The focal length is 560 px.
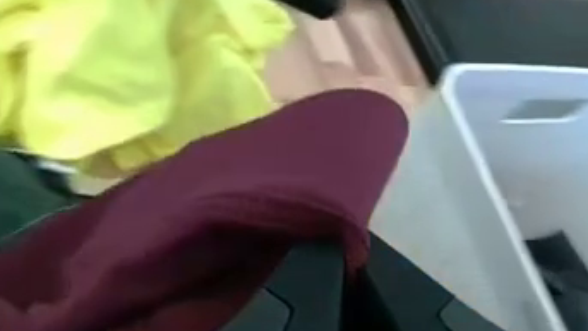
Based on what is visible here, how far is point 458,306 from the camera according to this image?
7.1cm

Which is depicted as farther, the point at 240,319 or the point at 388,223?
the point at 388,223

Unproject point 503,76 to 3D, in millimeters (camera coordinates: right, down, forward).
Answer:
(116, -49, 309)

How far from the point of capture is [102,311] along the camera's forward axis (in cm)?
10.9

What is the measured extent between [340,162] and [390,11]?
1.958ft

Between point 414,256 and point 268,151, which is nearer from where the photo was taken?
point 268,151

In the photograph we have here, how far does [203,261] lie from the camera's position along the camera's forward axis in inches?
4.03

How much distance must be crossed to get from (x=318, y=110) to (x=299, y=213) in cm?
3.1

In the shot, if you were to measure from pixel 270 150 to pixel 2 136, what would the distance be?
286 mm

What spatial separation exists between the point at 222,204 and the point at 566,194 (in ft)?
1.573

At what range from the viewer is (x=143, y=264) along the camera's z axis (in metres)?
0.104

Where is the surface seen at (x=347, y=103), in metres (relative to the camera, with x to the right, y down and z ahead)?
(0.012, -0.013, 0.121)

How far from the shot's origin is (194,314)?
10.5cm

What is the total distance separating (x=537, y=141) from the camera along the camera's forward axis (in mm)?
416

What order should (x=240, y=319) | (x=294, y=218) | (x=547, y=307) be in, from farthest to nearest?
(x=547, y=307)
(x=294, y=218)
(x=240, y=319)

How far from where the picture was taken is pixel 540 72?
32.4cm

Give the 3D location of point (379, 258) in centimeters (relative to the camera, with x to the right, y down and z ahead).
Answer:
(1.3, 1.4, 8.7)

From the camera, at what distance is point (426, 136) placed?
10.93 inches

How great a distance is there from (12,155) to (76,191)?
67mm

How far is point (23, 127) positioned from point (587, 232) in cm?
45.7

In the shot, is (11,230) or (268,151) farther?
(11,230)

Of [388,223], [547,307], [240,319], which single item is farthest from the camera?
[388,223]

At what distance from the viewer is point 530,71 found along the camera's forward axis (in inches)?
12.49
